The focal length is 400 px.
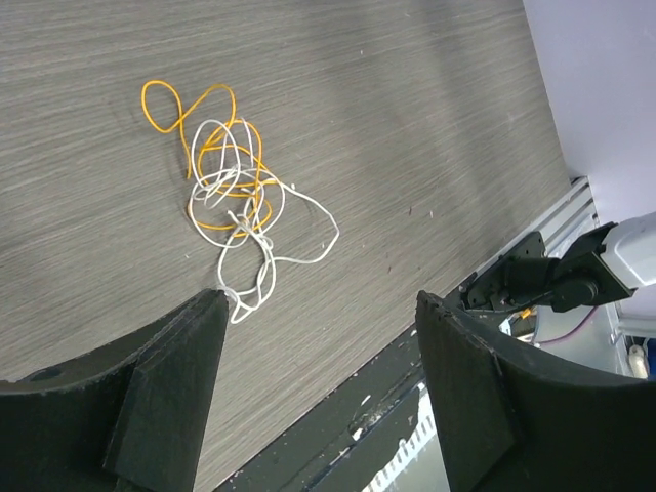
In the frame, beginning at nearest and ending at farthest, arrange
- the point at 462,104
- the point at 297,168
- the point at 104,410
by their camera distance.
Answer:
the point at 104,410, the point at 297,168, the point at 462,104

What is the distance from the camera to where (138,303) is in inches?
11.32

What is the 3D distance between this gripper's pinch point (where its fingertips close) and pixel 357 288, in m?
0.26

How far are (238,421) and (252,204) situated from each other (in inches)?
7.06

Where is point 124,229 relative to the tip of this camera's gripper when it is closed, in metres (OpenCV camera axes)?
(-0.142, -0.032, 0.135)

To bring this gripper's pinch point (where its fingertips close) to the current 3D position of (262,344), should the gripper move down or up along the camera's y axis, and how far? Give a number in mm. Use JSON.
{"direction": "down", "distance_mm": 64}

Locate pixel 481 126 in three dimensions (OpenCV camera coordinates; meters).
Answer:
(0.203, -0.163, 0.535)

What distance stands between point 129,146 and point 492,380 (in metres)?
0.29

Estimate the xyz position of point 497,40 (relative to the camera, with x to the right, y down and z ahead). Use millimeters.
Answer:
(241, -297, 569)

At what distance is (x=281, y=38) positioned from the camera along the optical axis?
0.36 metres

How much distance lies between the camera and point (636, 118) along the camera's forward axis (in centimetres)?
61.6

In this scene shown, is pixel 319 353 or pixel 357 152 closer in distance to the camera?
pixel 319 353

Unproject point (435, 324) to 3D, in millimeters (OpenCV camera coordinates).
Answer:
(32, 23, 122)

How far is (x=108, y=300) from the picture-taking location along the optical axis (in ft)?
0.91

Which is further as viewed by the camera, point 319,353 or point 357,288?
point 357,288

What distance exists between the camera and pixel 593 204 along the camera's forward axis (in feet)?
2.37

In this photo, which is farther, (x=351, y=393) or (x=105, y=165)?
(x=351, y=393)

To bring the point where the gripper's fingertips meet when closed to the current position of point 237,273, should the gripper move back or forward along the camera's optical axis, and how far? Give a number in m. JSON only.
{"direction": "forward", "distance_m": 0.182}

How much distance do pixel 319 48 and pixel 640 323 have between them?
0.75 m

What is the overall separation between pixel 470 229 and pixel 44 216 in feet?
1.46

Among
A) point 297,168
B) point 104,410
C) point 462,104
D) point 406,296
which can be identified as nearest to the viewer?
point 104,410

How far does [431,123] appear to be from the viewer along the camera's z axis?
47.8 cm

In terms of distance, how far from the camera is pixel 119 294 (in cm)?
28.1

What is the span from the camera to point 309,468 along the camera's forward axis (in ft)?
1.19

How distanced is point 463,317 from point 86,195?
264mm

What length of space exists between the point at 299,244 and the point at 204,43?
7.24 inches

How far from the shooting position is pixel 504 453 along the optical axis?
2.99 inches
